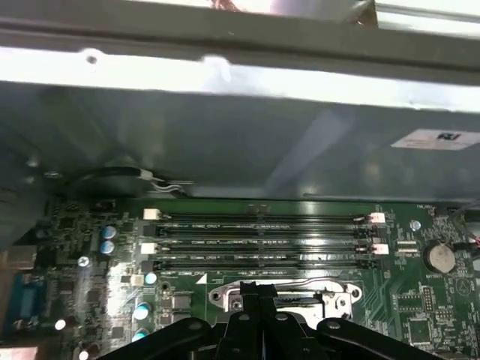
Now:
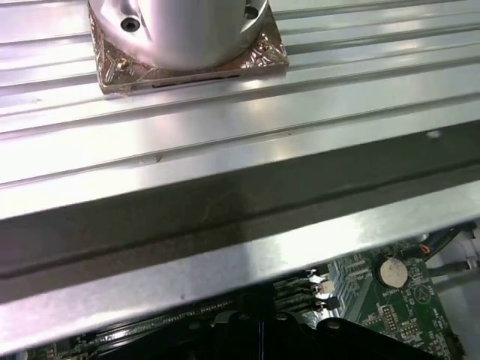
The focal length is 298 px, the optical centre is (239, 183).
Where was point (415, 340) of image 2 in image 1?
[448, 324]
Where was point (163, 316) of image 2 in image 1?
[230, 237]
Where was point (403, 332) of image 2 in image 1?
[437, 314]
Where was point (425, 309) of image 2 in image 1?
[463, 300]
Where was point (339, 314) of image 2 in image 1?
[383, 281]
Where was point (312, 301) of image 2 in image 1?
[363, 262]
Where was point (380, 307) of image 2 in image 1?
[421, 287]
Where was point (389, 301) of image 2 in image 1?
[431, 284]
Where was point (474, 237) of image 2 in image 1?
out of view
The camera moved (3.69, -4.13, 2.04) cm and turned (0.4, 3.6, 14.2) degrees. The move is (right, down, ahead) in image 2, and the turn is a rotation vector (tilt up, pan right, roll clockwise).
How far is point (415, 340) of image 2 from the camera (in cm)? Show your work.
Same point in image 1: (448, 324)
Lens distortion: small
With the camera's turn undone = (448, 324) rotated by (-0.4, -3.6, -14.2) degrees = (449, 269)
Disparity in y = 269 - 340 = -71 px
Pixels from centre = 269 - 183 = 86 px
Depth = (focal length · move down - pixels from centre · move ahead) / disparity = (298 · (-4.13) - 86 · 2.04) / (-71) = (-1230.74 - 175.44) / (-71) = -1406.18 / (-71) = 19.8 cm
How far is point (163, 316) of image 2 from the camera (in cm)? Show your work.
Same point in image 1: (230, 237)
Lens distortion: small
With the camera's turn undone = (230, 237) rotated by (-0.4, -3.6, -14.2) degrees = (225, 242)
Disparity in y = 242 - 316 = -74 px
Pixels from centre = 242 - 183 = 59 px
Depth = (focal length · move down - pixels from centre · move ahead) / disparity = (298 · (-4.13) - 59 · 2.04) / (-74) = (-1230.74 - 120.36) / (-74) = -1351.1 / (-74) = 18.3 cm
